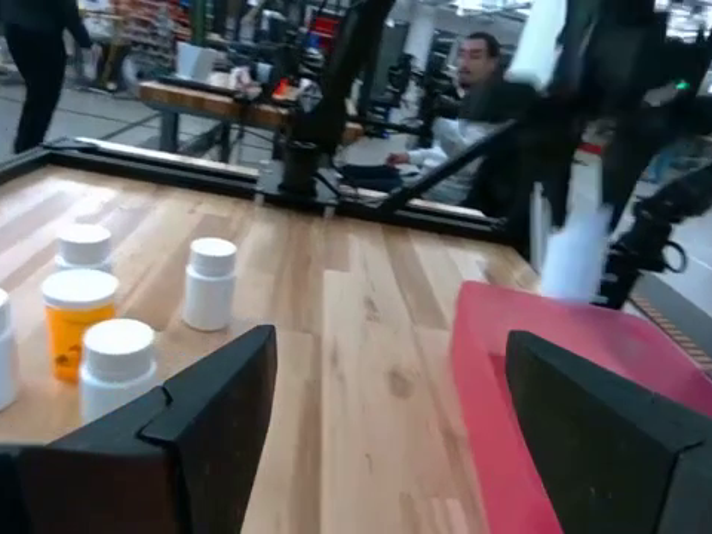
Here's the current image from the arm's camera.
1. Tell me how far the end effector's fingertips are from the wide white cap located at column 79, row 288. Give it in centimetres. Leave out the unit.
27.4
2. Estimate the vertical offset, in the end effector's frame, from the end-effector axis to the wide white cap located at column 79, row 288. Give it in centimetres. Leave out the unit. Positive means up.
-6.1
